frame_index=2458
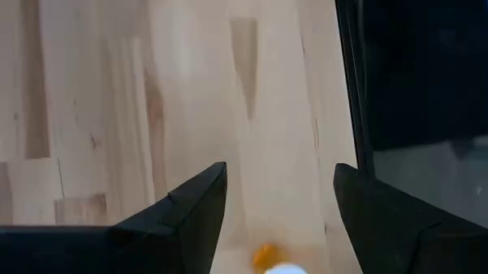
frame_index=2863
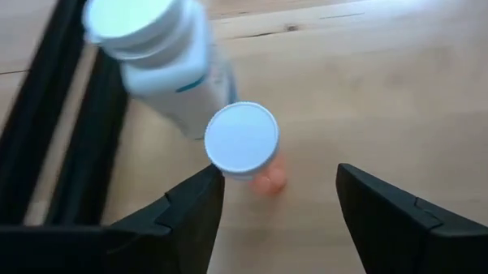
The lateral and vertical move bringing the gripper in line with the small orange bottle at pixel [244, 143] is 2 centimeters to the left and 2 centimeters up.
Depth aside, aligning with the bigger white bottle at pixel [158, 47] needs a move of 5 centimeters to the left and 5 centimeters up.
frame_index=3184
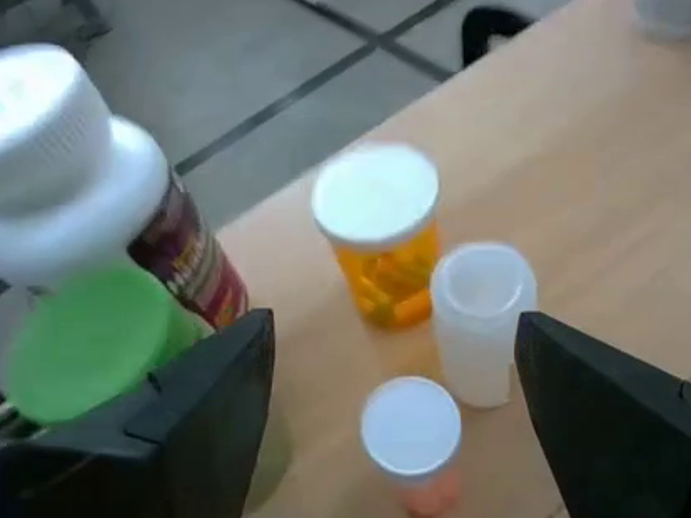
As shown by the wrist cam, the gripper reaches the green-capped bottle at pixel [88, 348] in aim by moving down.
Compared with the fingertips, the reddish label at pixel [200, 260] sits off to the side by 7 centimeters to the left.
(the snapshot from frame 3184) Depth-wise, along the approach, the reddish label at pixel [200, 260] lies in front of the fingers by 8 centimeters.
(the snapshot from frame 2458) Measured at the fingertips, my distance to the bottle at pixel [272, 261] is 21 centimeters.
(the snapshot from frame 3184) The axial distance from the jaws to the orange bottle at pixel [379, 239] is 7 centimeters.
